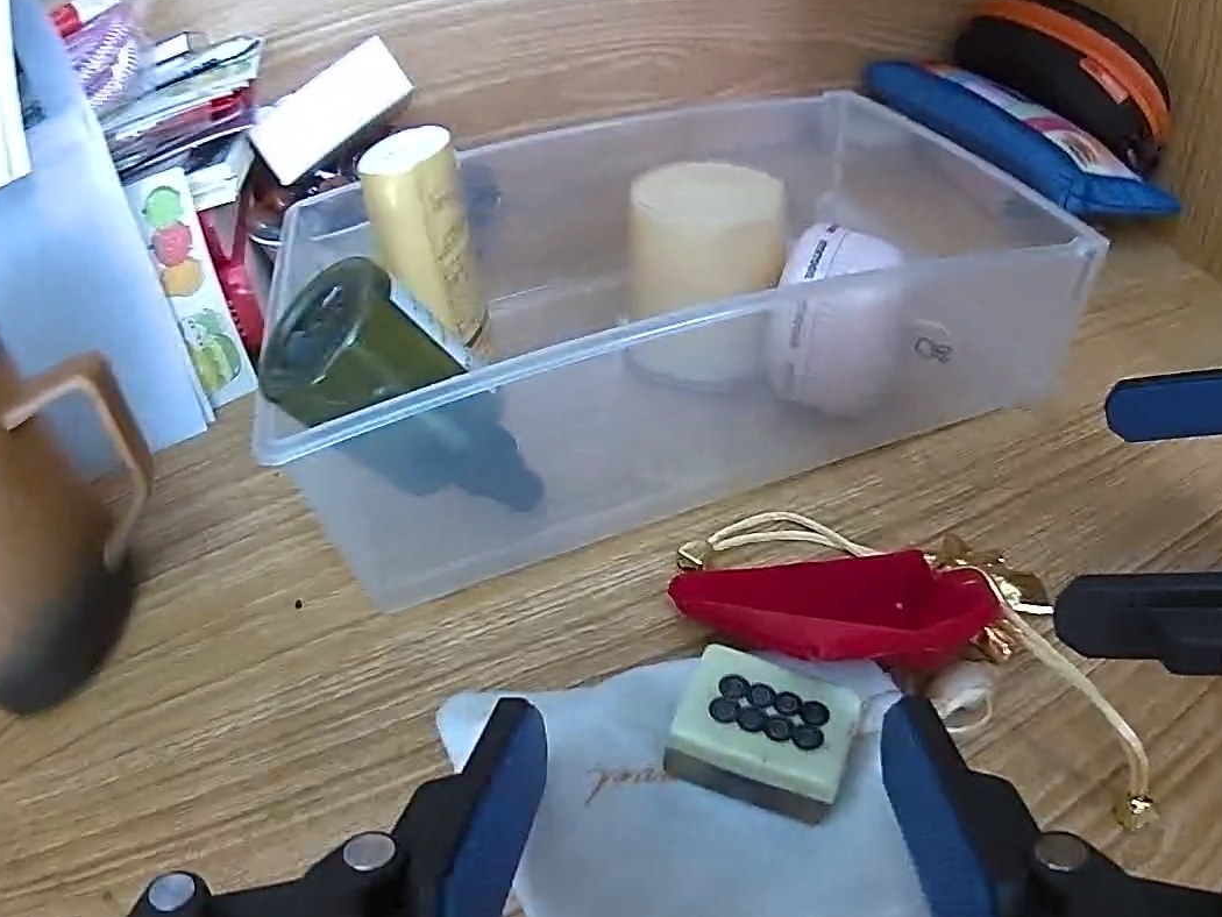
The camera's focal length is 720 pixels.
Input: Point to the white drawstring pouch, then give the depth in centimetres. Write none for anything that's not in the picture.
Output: column 716, row 897, 11.5 centimetres
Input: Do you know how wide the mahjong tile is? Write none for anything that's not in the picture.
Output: 3.5 centimetres
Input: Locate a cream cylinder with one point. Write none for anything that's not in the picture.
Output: column 704, row 246
